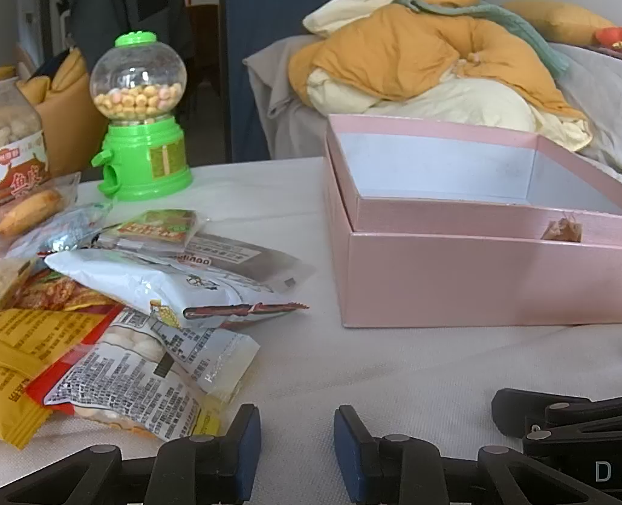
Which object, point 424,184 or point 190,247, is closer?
point 190,247

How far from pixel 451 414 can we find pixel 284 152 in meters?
1.25

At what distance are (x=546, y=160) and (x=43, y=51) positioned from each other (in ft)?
17.50

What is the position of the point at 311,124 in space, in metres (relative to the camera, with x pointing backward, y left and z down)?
(-1.123, -0.002, -0.327)

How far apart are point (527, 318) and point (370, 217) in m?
0.10

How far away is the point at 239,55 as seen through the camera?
4.775 ft

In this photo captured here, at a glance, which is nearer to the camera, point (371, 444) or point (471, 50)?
point (371, 444)

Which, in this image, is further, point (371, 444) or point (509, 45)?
point (509, 45)

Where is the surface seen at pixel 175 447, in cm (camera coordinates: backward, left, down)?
(-8.9, 3.0, 4.2)

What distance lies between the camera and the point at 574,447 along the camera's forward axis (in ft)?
0.30

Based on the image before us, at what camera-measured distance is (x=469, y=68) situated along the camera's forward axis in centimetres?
88.9

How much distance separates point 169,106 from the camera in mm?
366

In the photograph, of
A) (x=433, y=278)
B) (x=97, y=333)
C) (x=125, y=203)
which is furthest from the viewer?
(x=125, y=203)

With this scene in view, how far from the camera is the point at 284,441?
154mm

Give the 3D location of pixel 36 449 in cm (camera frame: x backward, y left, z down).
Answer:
(-13.9, 10.6, 7.3)

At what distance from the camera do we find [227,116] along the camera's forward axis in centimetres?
159.8

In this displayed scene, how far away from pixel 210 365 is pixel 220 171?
0.958ft

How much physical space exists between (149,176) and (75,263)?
8.22 inches

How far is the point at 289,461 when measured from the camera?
5.74 inches

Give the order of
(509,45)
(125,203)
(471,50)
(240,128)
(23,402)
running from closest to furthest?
(23,402), (125,203), (509,45), (471,50), (240,128)

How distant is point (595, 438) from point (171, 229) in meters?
0.24

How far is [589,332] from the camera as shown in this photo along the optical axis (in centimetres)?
21.6

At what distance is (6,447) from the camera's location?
0.14 m
